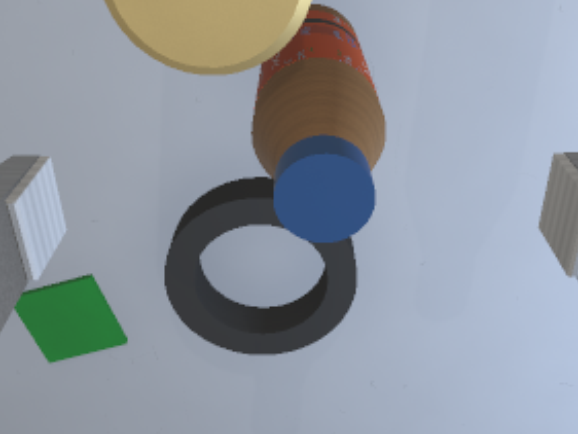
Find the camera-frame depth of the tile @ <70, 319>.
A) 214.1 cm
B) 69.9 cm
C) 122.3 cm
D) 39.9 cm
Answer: D
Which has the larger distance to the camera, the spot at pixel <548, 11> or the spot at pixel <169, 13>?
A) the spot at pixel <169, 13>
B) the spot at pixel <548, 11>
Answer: B
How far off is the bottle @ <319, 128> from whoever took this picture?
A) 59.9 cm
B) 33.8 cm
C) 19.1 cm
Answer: C
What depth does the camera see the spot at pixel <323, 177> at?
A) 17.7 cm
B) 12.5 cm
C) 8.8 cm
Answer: A
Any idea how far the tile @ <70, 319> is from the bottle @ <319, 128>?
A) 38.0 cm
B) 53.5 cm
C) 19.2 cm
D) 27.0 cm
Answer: D
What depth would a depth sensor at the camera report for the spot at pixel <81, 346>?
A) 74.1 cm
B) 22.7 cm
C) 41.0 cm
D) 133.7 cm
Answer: C
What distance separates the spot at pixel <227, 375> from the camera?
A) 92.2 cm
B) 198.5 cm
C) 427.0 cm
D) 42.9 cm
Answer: D
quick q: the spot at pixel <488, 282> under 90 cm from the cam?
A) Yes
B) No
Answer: A
